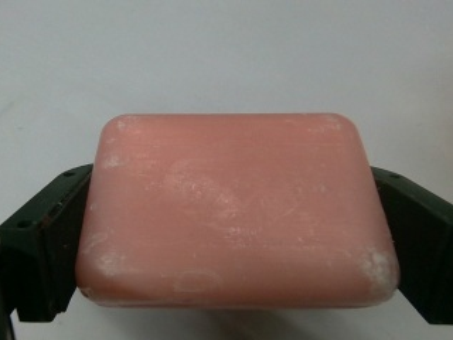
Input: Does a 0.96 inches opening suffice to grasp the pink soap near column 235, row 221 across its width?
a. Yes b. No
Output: b.
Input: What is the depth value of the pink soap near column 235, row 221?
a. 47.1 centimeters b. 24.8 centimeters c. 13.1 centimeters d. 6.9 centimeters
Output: d.
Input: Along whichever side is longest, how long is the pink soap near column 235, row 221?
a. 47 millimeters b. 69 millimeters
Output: b.
